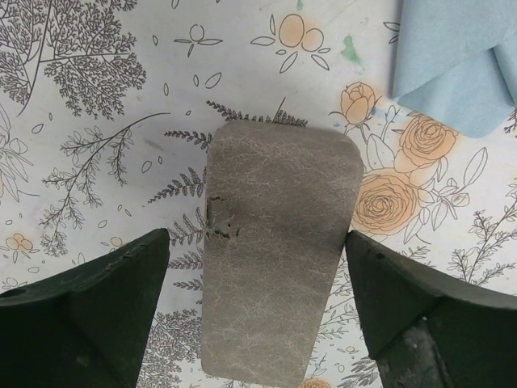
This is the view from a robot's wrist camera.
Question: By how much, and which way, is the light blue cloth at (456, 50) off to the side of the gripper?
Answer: Right: 8.5 cm

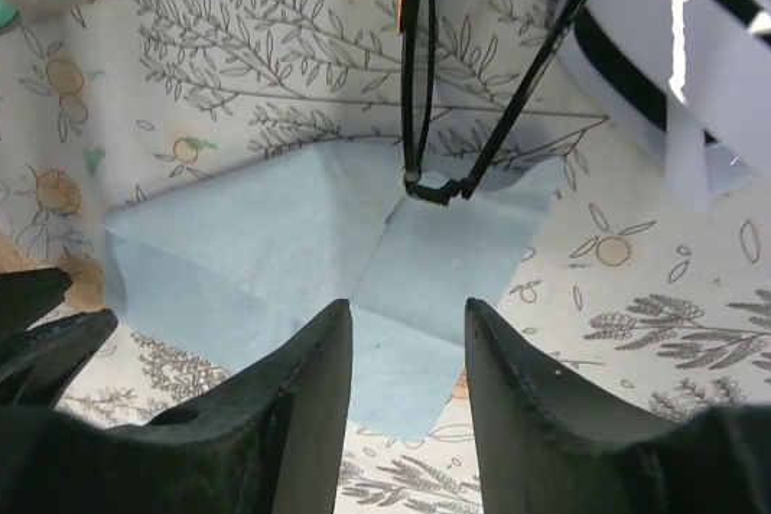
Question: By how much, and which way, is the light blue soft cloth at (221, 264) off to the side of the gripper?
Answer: Left: 6.3 cm

